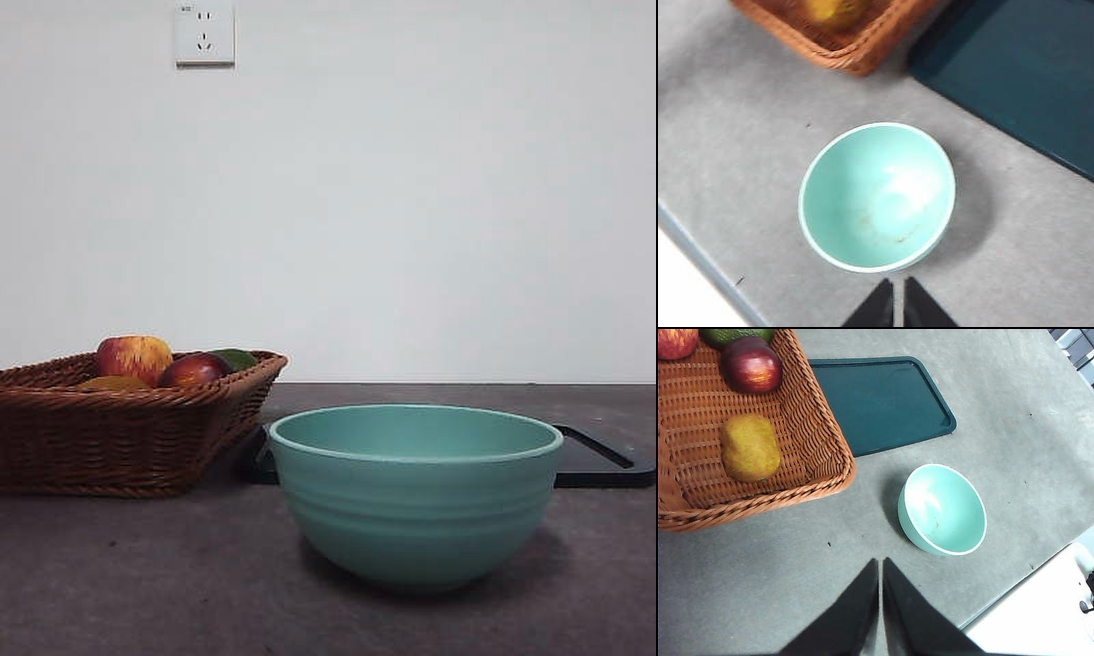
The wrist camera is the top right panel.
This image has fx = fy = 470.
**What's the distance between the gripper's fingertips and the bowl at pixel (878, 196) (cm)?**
28.1cm

